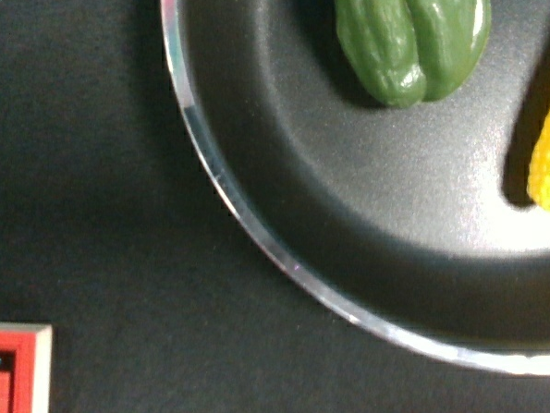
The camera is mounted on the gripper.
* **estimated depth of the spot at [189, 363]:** 8.6 in.
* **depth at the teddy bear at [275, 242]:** Teddy bear not visible.
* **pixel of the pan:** [354, 212]
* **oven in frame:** No.
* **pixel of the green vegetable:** [411, 35]
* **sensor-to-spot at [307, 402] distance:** 8.6 in.
